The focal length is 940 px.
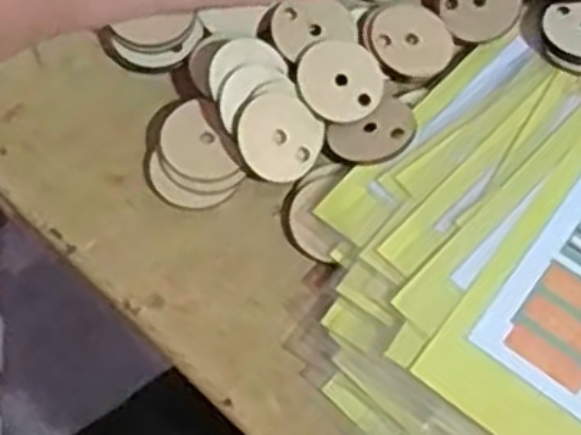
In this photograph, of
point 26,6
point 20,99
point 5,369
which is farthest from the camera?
point 5,369

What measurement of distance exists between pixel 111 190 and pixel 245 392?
9.4 cm

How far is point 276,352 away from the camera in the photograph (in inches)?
13.44

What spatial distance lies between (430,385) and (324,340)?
4.2 cm

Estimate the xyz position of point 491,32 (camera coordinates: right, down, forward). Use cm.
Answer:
(8.3, -7.7, 38.3)

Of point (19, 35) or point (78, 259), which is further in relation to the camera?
point (78, 259)

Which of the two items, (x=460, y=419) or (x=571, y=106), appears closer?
(x=460, y=419)

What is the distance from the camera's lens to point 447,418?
1.048ft

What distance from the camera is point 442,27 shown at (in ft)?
1.263

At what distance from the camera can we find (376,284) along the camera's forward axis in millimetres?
338

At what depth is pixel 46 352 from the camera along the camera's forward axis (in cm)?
107.9

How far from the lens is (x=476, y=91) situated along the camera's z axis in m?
0.373

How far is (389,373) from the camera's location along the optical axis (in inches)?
12.86

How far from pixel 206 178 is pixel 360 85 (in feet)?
0.234

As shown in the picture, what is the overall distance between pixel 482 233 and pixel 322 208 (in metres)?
0.060

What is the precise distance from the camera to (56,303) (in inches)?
44.11

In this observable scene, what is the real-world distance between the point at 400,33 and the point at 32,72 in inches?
5.91

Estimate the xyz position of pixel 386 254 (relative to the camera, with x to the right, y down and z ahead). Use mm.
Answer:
(35, 14, 342)

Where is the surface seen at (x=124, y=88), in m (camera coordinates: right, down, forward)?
(-0.067, -0.052, 0.382)

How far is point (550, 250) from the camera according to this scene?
0.338 m

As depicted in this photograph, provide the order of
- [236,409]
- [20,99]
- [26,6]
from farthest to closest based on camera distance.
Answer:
[20,99], [236,409], [26,6]

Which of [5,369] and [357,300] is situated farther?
[5,369]

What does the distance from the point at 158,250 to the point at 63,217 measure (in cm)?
3.9
